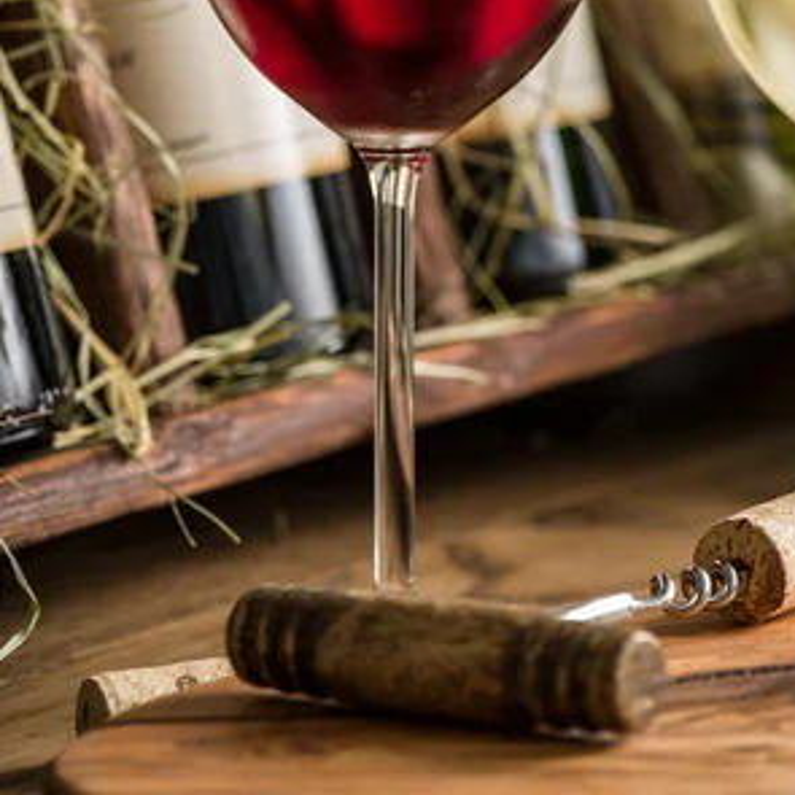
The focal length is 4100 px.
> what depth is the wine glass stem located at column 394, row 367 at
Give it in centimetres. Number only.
83.3
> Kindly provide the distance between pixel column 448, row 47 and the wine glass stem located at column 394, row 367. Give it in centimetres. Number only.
7.0
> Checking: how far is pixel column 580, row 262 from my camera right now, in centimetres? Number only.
104.7
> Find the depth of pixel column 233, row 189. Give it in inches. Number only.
37.8
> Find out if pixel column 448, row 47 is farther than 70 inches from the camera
Nope.
